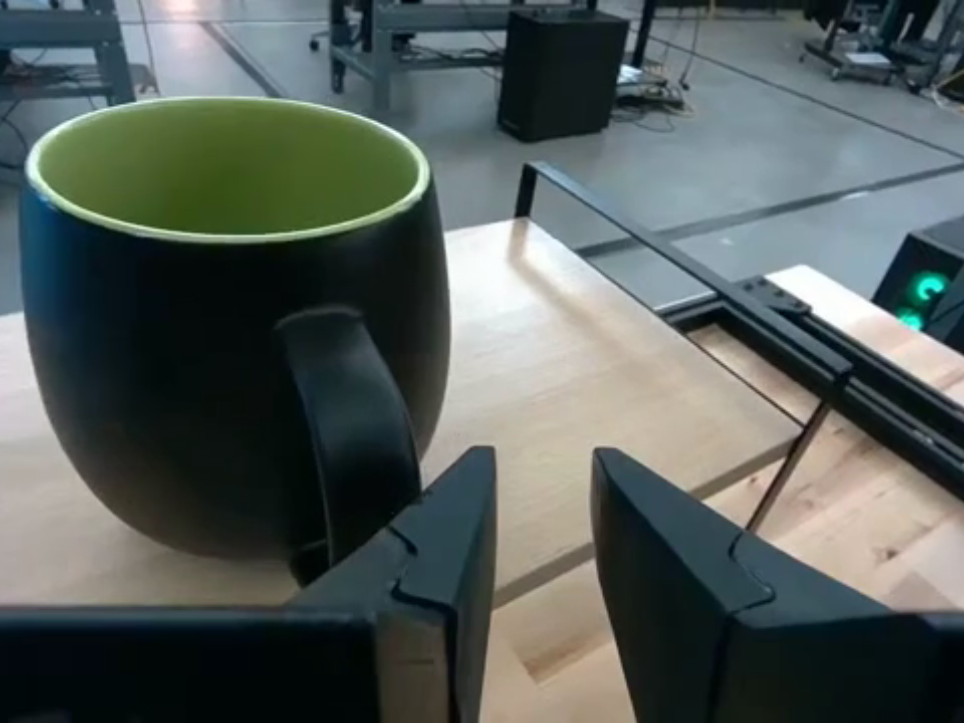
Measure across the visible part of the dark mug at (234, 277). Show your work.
Physical size ≈ 12.4 cm
Endpoints: (227, 97), (246, 556)
Apparent size = √((246 − 227)² + (556 − 97)²) = 459 px
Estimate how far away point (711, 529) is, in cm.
7.5
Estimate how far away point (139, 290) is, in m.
0.12
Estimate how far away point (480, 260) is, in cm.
33.5
